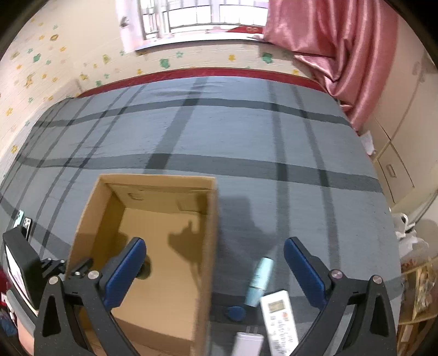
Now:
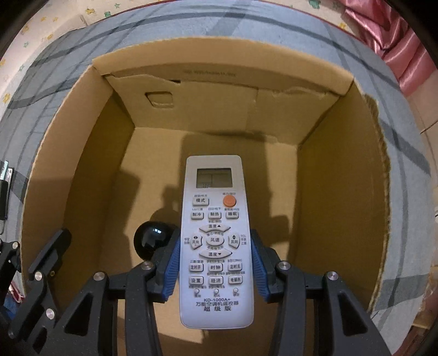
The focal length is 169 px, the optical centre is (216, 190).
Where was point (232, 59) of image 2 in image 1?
[159, 183]
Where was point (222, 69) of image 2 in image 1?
[157, 187]
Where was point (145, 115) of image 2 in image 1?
[130, 202]
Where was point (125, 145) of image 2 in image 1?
[120, 218]
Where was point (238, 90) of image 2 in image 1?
[168, 194]
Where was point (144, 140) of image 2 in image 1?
[130, 215]
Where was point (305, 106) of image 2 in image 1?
[200, 196]
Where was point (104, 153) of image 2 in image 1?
[110, 223]
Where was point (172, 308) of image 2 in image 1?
[146, 307]
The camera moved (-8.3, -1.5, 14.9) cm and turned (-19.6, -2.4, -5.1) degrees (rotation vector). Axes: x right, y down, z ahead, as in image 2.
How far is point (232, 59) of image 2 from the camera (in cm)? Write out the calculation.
Same point in image 1: (159, 183)
Lens distortion: too large to triangulate
Depth ≈ 8.7 cm
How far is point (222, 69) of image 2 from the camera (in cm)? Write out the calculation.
Same point in image 1: (157, 187)
Lens distortion: too large to triangulate
Depth ≈ 9.7 cm
